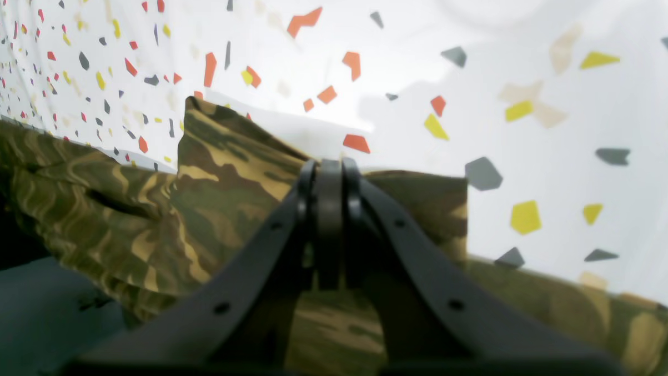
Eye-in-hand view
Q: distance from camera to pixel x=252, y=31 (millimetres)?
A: 153 mm
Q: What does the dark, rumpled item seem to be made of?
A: It seems to be made of soft fabric.
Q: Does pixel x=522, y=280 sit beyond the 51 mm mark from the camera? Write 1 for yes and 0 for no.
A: 1
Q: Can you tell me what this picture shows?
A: A black gripper reaches over crumpled dark olive-brown fabric lying on a white surface speckled with orange, yellow, grey and beige flecks.
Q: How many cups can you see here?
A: None are visible.
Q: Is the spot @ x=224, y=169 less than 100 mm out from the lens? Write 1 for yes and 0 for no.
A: 0
